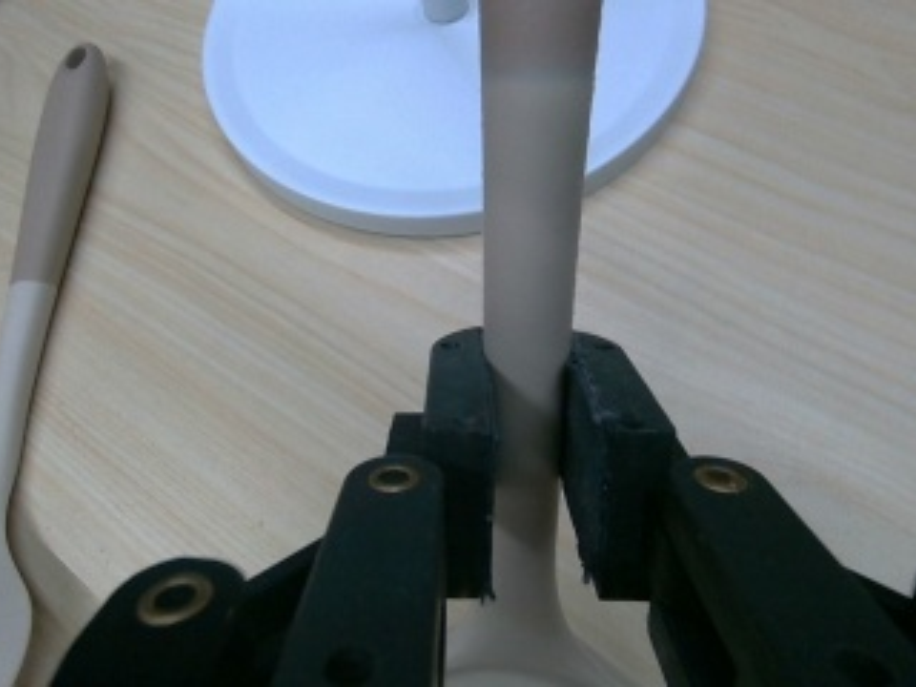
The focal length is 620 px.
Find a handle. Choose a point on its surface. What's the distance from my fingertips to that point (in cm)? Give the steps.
Where the fingertips would meet: at (517, 390), depth ≈ 11.2 cm
Handle: at (70, 121), depth ≈ 24.9 cm
Ahead = object depth - fingertip depth = 24.9 - 11.2 = 13.7 cm
Right of the fingertips ≈ -17.0 cm
Down from the fingertips ≈ -9.9 cm
Straight-line distance = √(ahead² + right² + down²) = √(13.7² + (-17.0)² + (-9.9)²) = 24.0 cm
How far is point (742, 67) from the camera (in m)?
0.24
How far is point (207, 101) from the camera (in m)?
0.27
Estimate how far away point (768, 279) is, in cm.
20.8
